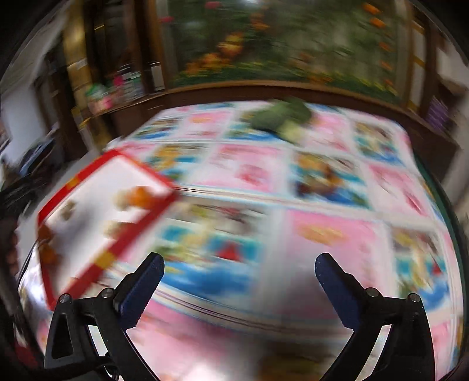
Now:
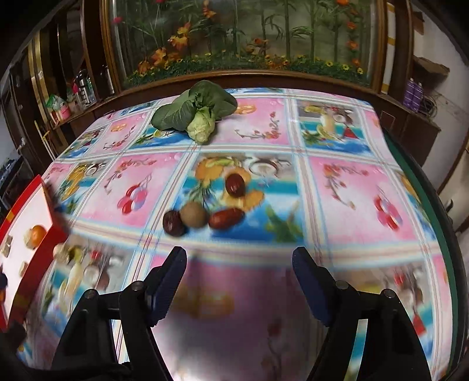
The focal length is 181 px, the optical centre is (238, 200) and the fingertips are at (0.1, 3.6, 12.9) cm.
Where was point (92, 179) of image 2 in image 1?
[192, 157]
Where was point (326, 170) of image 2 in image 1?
[376, 172]
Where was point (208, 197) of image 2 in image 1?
[313, 178]
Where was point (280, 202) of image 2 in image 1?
[355, 186]
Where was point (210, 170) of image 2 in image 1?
[307, 162]
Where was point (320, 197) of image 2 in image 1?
[375, 187]
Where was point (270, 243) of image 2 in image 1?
[355, 207]
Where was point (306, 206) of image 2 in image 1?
[369, 190]
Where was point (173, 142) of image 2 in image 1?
[268, 139]
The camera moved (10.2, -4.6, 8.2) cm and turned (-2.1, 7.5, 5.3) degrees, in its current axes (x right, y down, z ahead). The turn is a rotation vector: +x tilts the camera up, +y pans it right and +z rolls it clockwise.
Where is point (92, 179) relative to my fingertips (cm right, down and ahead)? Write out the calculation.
In image 1: (192, 157)
Lens distortion: too large to triangulate
Estimated depth ≈ 21.7 cm
Right of the camera ≈ -23.4 cm
Down from the camera ≈ -3.5 cm
Offset = (right, down, depth) − fingertips = (-23.4, -3.5, 21.7) − (0.1, 3.6, 12.9) = (-23.5, -7.1, 8.8) cm
Between the fingers? no
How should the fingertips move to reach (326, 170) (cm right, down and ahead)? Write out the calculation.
In image 1: (376, 172)
Lens distortion: too large to triangulate
Estimated depth ≈ 19.7 cm
Right of the camera ≈ 10.5 cm
Down from the camera ≈ -3.6 cm
Offset = (right, down, depth) − fingertips = (10.5, -3.6, 19.7) − (0.1, 3.6, 12.9) = (10.4, -7.2, 6.8) cm
Between the fingers? no
